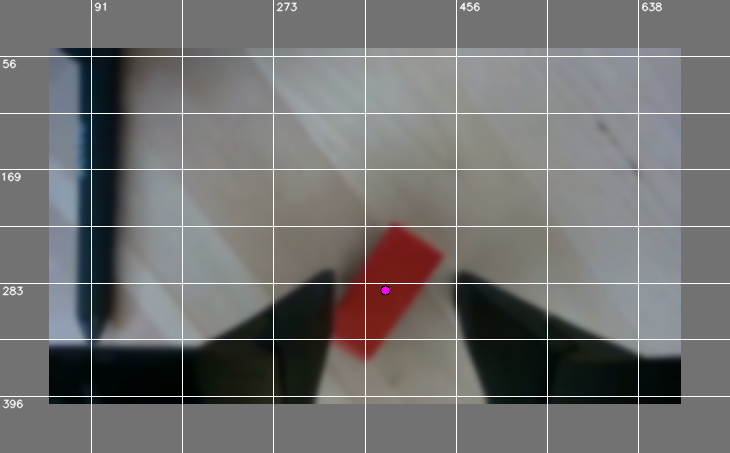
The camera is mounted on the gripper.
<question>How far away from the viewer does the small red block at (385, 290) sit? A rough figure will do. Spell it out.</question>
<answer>ten centimetres</answer>
